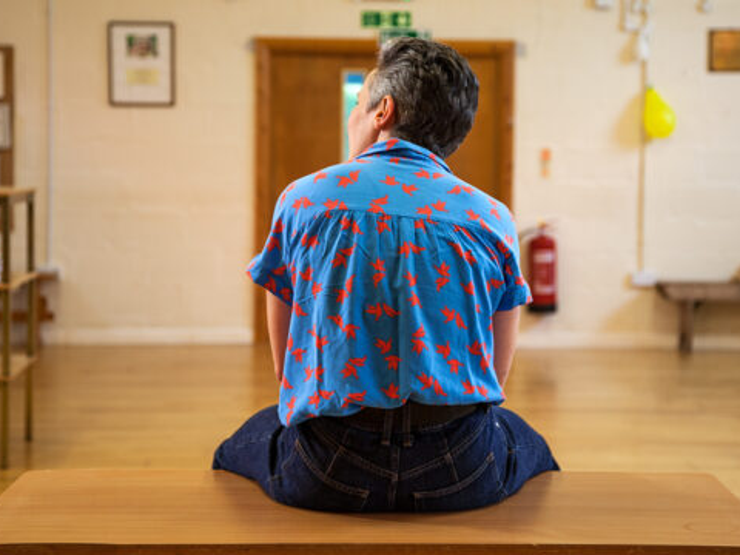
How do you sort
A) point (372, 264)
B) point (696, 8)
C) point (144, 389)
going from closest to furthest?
point (372, 264) → point (144, 389) → point (696, 8)

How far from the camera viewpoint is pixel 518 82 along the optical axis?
613 cm

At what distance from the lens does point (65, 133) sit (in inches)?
240

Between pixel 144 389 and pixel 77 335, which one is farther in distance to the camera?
pixel 77 335

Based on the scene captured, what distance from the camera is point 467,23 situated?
19.9 feet

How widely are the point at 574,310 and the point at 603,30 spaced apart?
170cm

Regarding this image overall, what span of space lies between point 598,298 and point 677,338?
55 centimetres

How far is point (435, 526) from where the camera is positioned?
1.62 m

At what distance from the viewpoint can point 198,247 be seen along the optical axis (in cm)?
620

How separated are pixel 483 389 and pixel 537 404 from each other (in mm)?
2999

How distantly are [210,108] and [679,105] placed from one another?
2.81 metres

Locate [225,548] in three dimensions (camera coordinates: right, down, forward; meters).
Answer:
(-0.22, 0.41, 1.55)

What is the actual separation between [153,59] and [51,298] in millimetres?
1550

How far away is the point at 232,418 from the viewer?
424cm

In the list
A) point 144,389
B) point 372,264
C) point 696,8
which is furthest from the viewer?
point 696,8

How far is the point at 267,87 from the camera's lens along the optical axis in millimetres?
6136

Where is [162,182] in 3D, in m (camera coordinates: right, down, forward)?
(-1.25, -0.57, 6.17)

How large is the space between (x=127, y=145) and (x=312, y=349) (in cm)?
484

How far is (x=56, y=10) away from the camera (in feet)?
19.8

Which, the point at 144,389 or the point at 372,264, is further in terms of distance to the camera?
the point at 144,389

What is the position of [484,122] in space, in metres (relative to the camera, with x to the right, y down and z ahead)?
(0.71, -0.95, 6.27)

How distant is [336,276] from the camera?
5.06ft

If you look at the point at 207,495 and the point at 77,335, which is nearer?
the point at 207,495
